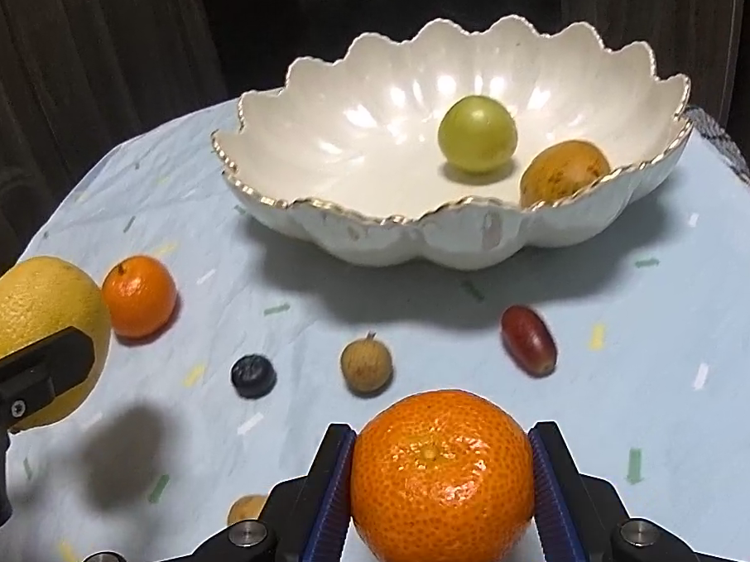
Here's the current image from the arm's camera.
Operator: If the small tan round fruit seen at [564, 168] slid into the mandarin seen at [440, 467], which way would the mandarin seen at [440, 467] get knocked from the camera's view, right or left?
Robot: left
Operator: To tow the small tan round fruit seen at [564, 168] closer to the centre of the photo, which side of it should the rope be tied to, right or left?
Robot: left
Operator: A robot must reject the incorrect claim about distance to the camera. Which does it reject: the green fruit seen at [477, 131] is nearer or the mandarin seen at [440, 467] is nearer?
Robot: the green fruit is nearer
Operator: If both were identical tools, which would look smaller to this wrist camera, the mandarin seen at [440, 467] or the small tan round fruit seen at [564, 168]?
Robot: the small tan round fruit
